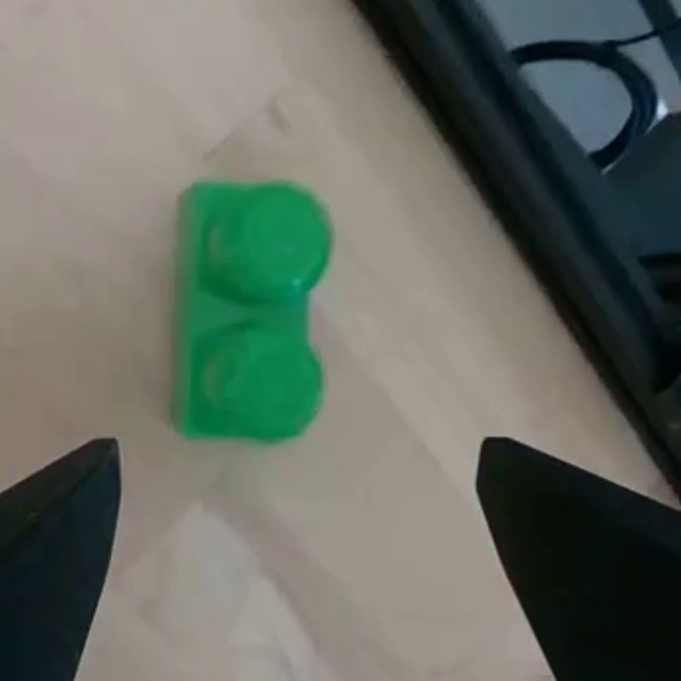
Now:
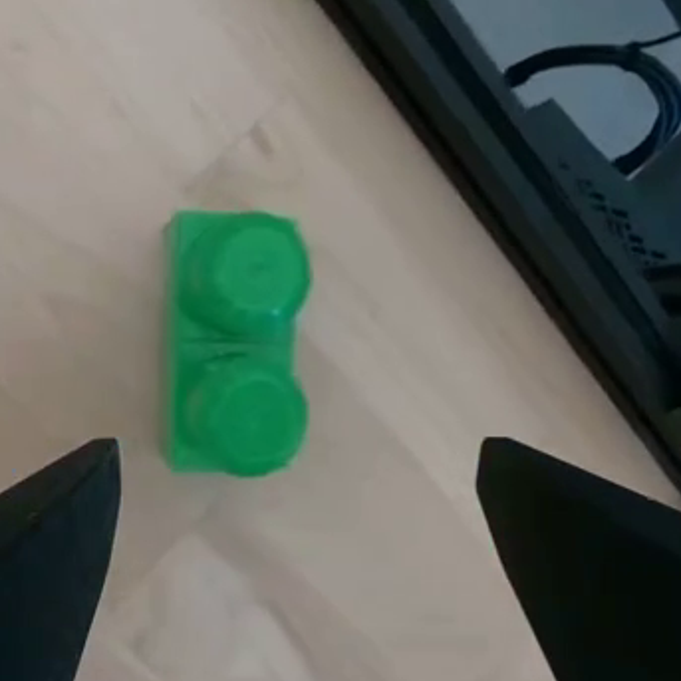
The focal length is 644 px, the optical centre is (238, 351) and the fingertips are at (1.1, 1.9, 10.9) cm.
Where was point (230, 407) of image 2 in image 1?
[246, 375]
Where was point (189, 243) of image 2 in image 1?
[209, 213]
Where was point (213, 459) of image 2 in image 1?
[226, 426]
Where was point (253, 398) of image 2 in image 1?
[269, 367]
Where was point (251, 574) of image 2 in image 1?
[257, 544]
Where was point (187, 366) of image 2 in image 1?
[202, 335]
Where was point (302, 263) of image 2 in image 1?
[323, 237]
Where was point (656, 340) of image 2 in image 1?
[648, 323]
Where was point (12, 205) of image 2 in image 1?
[29, 169]
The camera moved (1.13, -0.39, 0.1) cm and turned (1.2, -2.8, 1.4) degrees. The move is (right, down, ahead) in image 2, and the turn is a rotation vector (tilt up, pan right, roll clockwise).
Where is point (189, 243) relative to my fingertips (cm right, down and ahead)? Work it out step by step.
Same point in image 1: (209, 213)
Lens distortion: small
With the camera's turn undone = (209, 213) rotated by (-1.2, 2.8, -1.4) degrees = (237, 228)
Shift in x = 237 − 189 = 48 px
Pixels from centre = 237 − 238 = -1 px
Depth = (focal length × move right − pixels from centre × move ahead) ÷ shift = (644 × 1.13 − (-1) × 0.1) ÷ 48 = (727.72 − (-0.1)) ÷ 48 = 727.82 ÷ 48 = 15.2 cm
Right of the camera = (x − centre x) × depth ÷ focal length = (189 − 238) × 15.2 ÷ 644 = -1.2 cm
Down from the camera = (y − centre y) × depth ÷ focal length = (243 − 351) × 15.2 ÷ 644 = -2.5 cm
From the fingertips = (right, down, depth) − fingertips = (-1.2, -2.5, 15.2) − (1.1, 1.9, 10.9) = (-2.3, -4.4, 4.3) cm
Is that point where the fingertips would close? no
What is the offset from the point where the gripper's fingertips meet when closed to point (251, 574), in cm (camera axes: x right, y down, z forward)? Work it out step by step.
Same point in image 1: (257, 544)
Lens distortion: small
With the camera's turn undone = (257, 544) rotated by (-1.2, 2.8, -1.4) degrees = (294, 558)
Shift in x = 294 − 251 = 43 px
Pixels from centre = 294 − 238 = 56 px
Depth = (focal length × move right − pixels from centre × move ahead) ÷ shift = (644 × 1.13 − 56 × 0.1) ÷ 43 = (727.72 − 5.6) ÷ 43 = 722.12 ÷ 43 = 16.8 cm
Right of the camera = (x − centre x) × depth ÷ focal length = (251 − 238) × 16.8 ÷ 644 = 0.3 cm
Down from the camera = (y − centre y) × depth ÷ focal length = (574 − 351) × 16.8 ÷ 644 = 5.8 cm
From the fingertips = (right, down, depth) − fingertips = (0.3, 5.8, 16.8) − (1.1, 1.9, 10.9) = (-0.8, 3.9, 5.9) cm
Is that point where the fingertips would close? no
